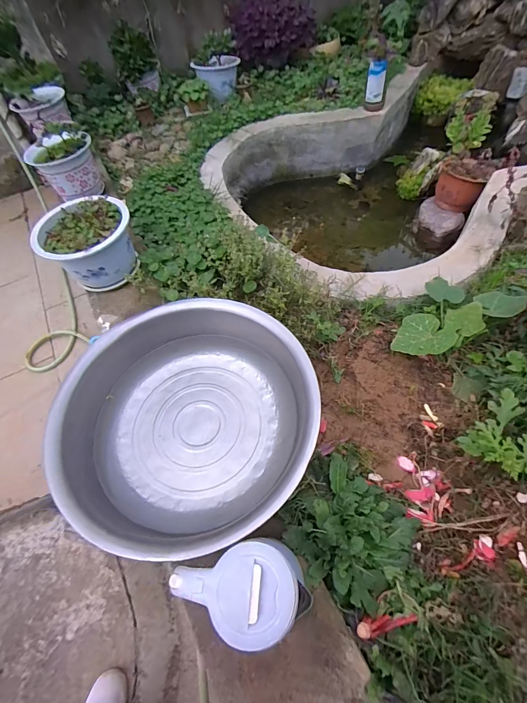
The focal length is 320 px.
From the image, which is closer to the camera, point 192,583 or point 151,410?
point 192,583

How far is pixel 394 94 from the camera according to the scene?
1710 mm

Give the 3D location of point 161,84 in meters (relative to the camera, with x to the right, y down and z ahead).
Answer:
(-0.570, -1.494, 1.818)

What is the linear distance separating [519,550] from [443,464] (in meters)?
0.197

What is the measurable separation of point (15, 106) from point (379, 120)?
67.17 inches

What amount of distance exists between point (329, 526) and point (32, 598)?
32.40 inches

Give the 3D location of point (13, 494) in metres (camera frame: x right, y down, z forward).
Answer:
(-0.860, 0.494, 1.120)

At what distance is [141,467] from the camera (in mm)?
725

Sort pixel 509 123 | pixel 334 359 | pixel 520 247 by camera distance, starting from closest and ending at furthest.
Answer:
pixel 334 359
pixel 520 247
pixel 509 123

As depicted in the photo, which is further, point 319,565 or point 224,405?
point 224,405

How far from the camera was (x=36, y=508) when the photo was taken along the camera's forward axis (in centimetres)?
99.0

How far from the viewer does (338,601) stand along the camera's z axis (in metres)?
0.626

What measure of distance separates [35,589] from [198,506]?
0.585 meters

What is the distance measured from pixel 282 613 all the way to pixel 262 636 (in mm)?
35

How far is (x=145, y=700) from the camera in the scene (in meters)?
0.749

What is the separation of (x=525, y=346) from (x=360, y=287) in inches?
18.39

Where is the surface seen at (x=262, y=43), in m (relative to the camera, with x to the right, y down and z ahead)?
(-0.004, -1.672, 1.768)

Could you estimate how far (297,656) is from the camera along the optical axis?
0.553 metres

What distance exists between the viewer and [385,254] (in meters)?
1.554

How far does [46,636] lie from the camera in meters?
0.807

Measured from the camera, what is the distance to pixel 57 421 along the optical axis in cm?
66.5

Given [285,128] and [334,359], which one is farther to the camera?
[285,128]

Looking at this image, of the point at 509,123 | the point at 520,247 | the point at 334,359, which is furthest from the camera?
the point at 509,123
